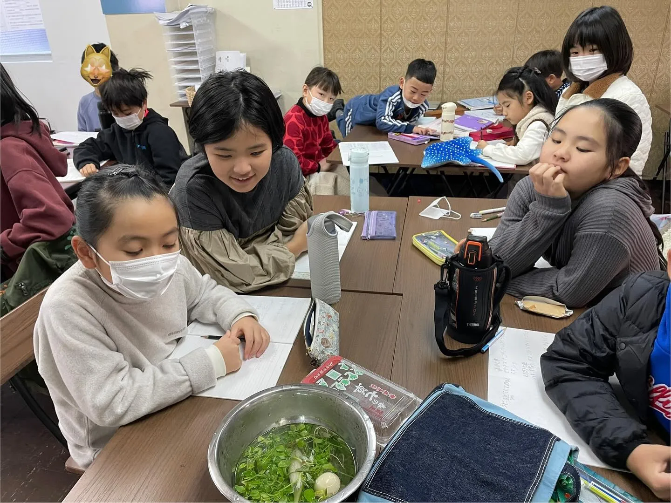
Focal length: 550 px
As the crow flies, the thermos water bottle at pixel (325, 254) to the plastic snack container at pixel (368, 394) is 36.0 centimeters.
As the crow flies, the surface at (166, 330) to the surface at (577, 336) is 81.8 centimeters.
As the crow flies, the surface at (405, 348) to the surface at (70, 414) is 67.4 centimeters.
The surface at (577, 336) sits 103.2 centimeters from the camera.
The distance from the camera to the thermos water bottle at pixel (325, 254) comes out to 125.6 centimeters.
